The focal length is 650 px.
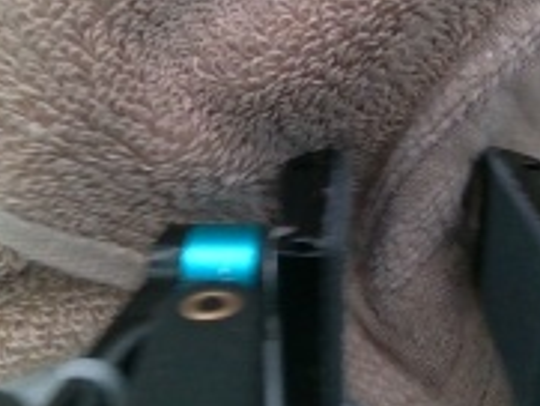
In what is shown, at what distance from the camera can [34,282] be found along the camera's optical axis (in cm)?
9.9

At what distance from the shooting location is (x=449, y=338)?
0.088 metres

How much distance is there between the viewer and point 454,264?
0.302ft

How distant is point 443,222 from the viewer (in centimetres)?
9.3

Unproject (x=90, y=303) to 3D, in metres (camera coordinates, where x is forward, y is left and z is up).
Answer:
(0.099, 0.026, -0.015)

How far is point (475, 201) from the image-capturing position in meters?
0.093

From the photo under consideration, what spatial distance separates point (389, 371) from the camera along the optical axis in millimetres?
87

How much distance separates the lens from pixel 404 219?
0.303 feet

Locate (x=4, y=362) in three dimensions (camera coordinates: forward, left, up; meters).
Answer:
(0.097, 0.037, -0.022)

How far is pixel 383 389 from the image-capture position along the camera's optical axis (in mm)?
86

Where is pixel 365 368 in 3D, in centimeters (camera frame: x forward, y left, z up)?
(8.7, -1.3, -2.2)

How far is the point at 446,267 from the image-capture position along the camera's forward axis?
9.2 centimetres
